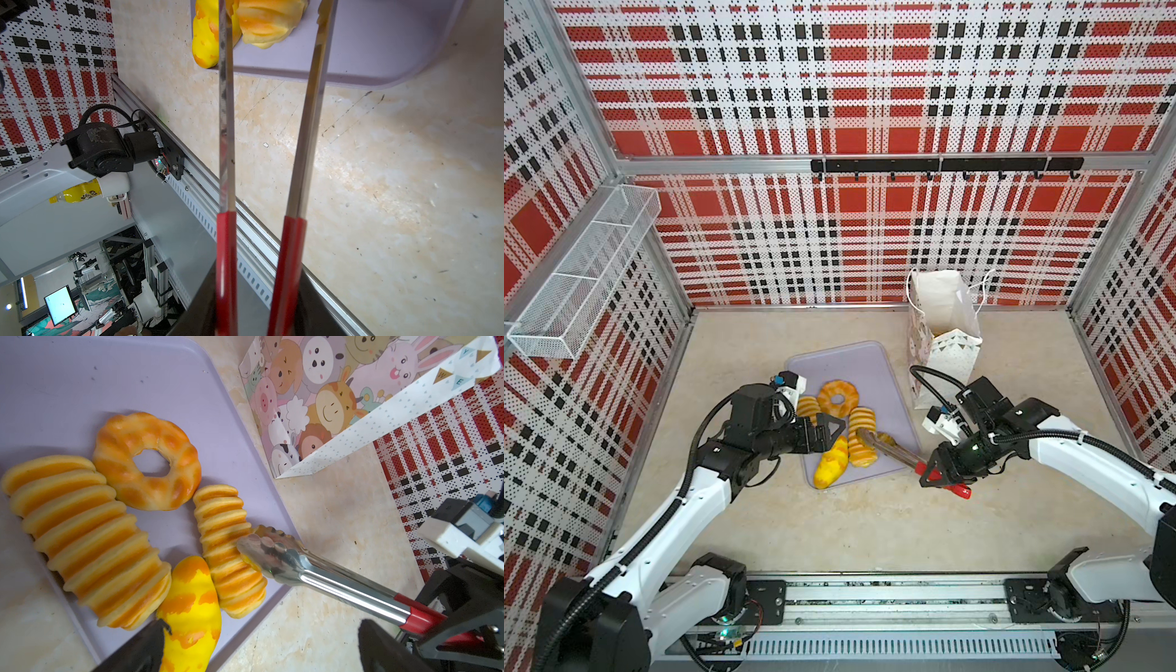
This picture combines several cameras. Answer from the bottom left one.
**Figure out whether the yellow bun at (189, 619) lies left or right of the hand.**
left

**Along the approach direction, how far is the yellow bun at (189, 619) past the fingertips? Use cm. Number only.**
6.4

